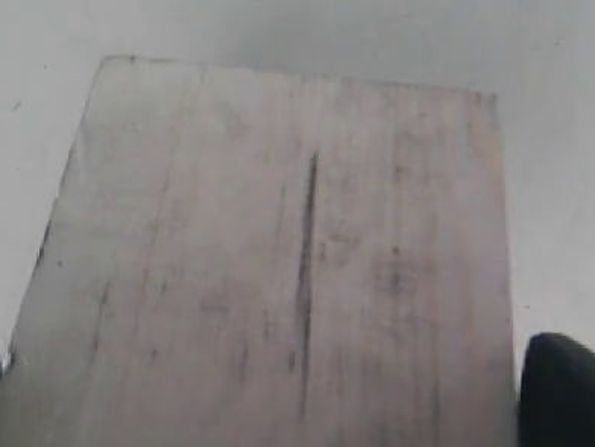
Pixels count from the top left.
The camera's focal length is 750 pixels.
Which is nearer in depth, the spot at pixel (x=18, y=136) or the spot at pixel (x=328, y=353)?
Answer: The spot at pixel (x=328, y=353), I think.
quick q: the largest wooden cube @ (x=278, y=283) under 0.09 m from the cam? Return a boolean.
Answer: false
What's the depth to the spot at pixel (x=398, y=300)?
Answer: 0.122 m.
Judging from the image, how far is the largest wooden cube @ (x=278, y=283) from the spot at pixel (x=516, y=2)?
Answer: I get 0.184 m.
